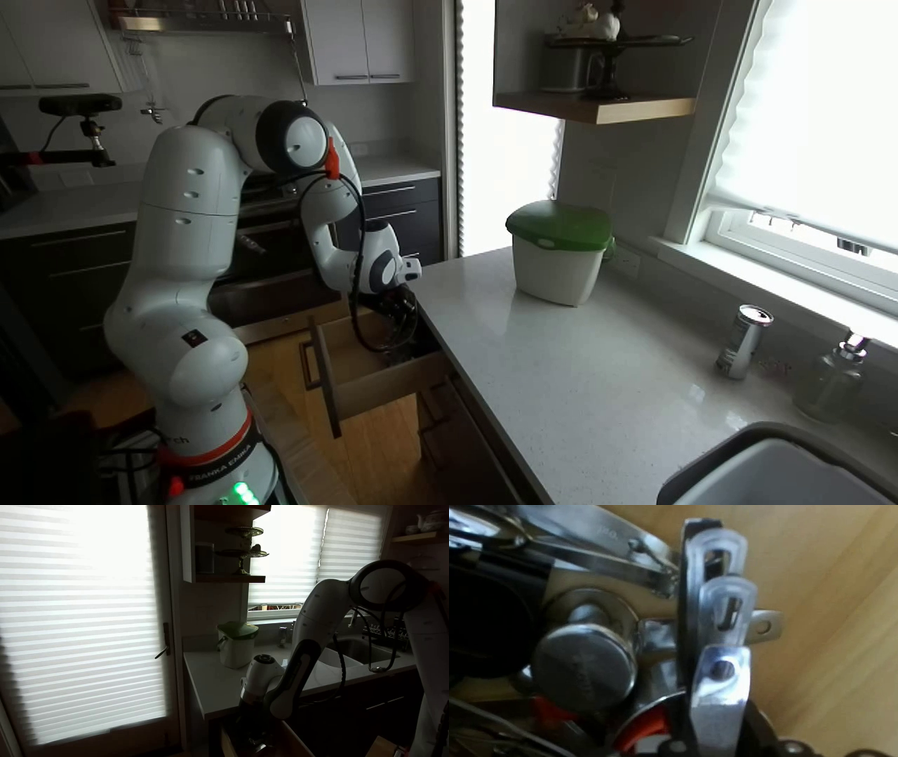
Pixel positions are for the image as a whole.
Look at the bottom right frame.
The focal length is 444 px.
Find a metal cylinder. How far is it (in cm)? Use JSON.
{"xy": [583, 665], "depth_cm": 18.8}
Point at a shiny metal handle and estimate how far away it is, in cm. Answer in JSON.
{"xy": [720, 681], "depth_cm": 15.7}
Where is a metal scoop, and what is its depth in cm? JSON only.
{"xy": [456, 518], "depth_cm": 17.2}
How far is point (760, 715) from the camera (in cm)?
15.1
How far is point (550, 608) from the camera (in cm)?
20.4
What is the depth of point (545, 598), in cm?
20.3
